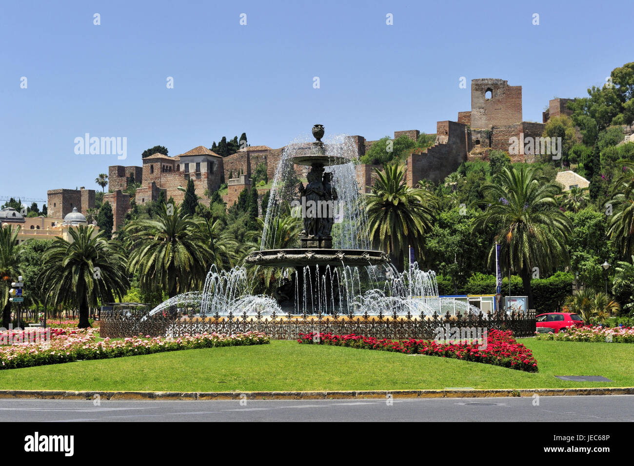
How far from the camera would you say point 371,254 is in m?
25.5

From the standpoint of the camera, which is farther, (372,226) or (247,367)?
(372,226)

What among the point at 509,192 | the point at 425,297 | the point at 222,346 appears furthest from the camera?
the point at 509,192

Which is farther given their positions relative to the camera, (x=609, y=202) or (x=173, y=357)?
(x=609, y=202)

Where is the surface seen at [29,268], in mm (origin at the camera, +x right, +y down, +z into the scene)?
(-20987, 2599, 61000)

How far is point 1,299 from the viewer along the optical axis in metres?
45.9

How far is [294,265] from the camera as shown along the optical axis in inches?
1022

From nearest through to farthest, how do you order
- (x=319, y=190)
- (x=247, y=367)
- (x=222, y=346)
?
(x=247, y=367) < (x=222, y=346) < (x=319, y=190)

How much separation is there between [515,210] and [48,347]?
28.9 metres

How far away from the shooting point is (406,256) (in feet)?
164

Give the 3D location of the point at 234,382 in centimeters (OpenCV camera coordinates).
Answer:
(-157, 284, 1590)

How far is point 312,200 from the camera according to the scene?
25875 mm

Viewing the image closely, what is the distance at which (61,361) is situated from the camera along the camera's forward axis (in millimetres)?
19422

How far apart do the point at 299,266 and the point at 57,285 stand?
20758mm

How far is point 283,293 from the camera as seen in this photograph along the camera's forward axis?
86.7 feet

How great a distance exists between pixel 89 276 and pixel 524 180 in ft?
75.4

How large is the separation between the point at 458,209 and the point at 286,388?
179ft

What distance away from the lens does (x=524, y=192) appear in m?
43.4

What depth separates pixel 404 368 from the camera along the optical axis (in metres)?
17.3

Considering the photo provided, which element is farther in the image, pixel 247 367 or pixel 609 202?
pixel 609 202

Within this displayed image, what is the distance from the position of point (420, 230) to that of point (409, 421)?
3607 centimetres

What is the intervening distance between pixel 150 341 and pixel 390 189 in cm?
2774

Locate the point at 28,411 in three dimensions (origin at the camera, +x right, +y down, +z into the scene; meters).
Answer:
(-4.33, 2.67, 12.55)
